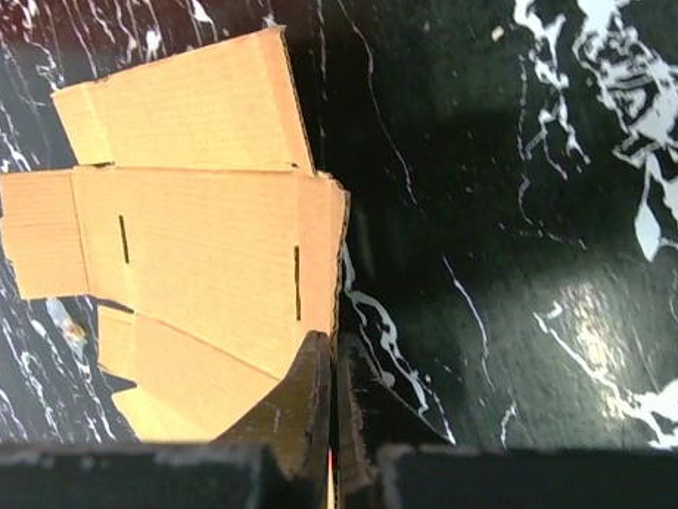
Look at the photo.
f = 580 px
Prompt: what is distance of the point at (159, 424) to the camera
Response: 35.7 cm

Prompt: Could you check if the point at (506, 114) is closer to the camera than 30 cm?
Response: yep

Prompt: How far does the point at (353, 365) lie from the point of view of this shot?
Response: 11.5 cm

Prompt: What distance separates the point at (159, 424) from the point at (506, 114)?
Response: 28.3 cm

